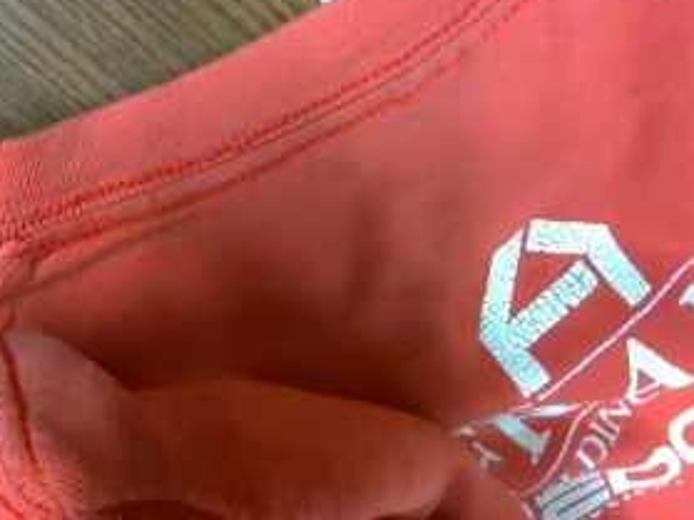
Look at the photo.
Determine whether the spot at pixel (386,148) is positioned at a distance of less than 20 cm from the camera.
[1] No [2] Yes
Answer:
[2] Yes
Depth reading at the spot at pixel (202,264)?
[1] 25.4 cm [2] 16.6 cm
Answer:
[2] 16.6 cm
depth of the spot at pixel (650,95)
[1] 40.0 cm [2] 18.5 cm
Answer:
[2] 18.5 cm
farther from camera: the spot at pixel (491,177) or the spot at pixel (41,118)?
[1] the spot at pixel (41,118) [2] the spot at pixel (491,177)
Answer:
[2] the spot at pixel (491,177)
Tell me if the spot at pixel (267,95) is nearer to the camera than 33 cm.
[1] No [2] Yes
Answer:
[2] Yes
